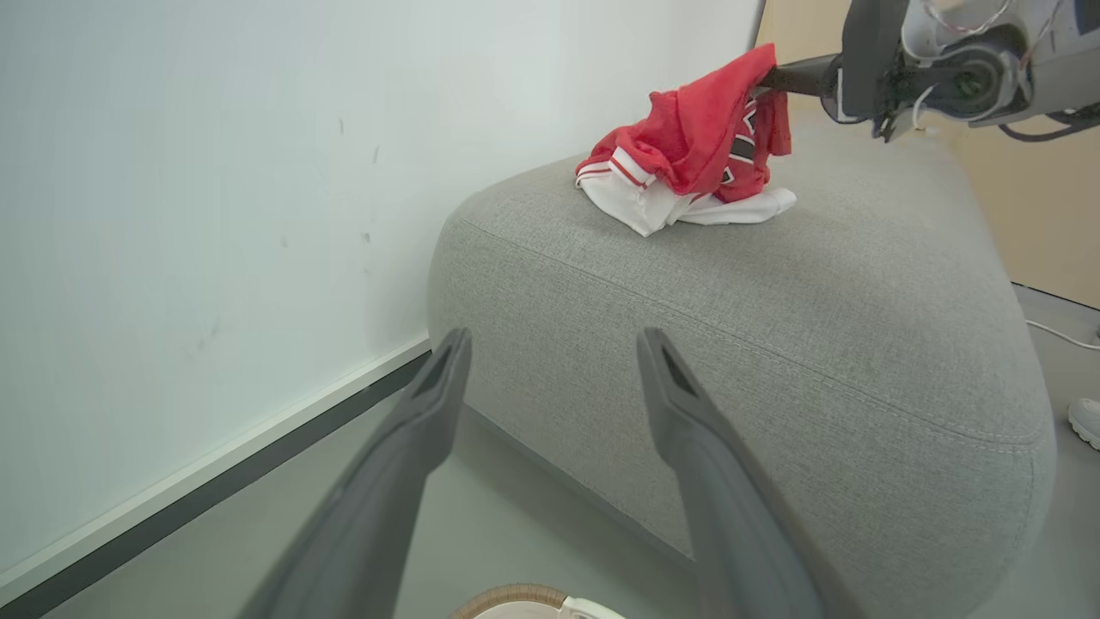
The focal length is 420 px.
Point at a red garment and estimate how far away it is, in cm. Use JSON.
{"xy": [705, 140], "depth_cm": 30.5}
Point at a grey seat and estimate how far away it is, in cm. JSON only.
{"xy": [838, 315], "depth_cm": 29.3}
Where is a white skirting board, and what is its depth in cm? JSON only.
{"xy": [161, 497], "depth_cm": 41.6}
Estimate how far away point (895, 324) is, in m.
0.285
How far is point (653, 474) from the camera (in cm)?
35.1
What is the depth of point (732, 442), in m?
0.078
